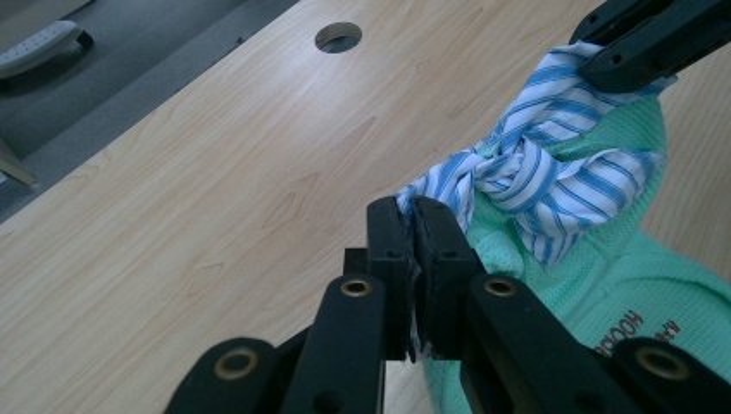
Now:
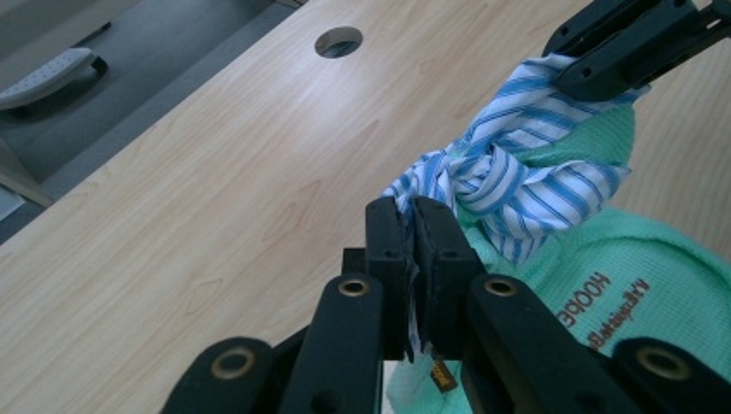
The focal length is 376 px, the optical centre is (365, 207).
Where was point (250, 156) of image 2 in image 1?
[251, 146]
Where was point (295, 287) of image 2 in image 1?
[293, 272]
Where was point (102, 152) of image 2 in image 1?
[88, 131]
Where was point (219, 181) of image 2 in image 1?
[220, 170]
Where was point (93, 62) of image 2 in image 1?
[79, 37]
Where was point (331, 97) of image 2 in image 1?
[330, 92]
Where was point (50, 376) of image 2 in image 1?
[57, 350]
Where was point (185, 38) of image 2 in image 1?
[175, 17]
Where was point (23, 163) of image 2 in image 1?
[3, 138]
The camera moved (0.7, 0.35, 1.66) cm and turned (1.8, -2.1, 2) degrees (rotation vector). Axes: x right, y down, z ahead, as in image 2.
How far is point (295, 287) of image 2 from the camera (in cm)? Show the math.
Same point in image 1: (293, 272)
Lens distortion: small
With the camera's turn undone = (293, 272) rotated by (-1.8, 2.1, -2) degrees = (309, 286)
Parallax in x = 309 - 295 = 14 px
Pixels from centre = 309 - 365 = -56 px
Depth = (focal length * move right - pixels from centre * move ahead) / parallax = (376 * 0.7 - (-56) * 1.66) / 14 = (263.2 - (-92.96)) / 14 = 356.16 / 14 = 25.4 cm
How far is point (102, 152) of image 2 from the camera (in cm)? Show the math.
Same point in image 1: (88, 131)
Lens distortion: small
With the camera's turn undone = (88, 131) rotated by (-1.8, 2.1, -2) degrees = (108, 154)
Parallax in x = 108 - 102 = 6 px, too small to triangulate
Depth by eye ≈ 119.9 cm
